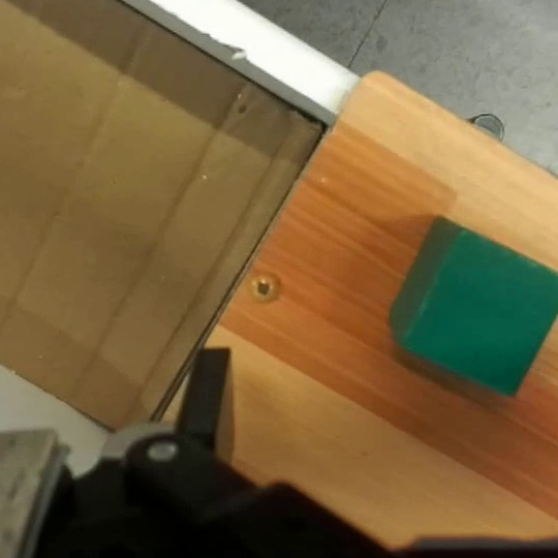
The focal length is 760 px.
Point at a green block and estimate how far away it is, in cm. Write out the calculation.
Position in the image: (478, 302)
Endpoints: (445, 368), (505, 248)
Size in pixels = sqrt((505 - 445)**2 + (368 - 248)**2) = 134 px
True size ~ 3.1 cm
Distance from the camera = focal length * true size / size in pixels = 760 * 3.1 / 134 = 17.6 cm
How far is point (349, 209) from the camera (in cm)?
19.3
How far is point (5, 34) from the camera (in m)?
0.272
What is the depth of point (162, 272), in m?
0.289
